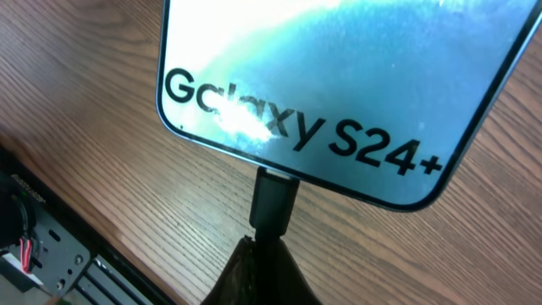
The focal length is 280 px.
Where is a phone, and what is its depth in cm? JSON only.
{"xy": [356, 69], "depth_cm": 6.0}
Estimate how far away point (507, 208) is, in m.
0.229
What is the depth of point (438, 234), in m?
0.241
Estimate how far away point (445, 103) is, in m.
0.057
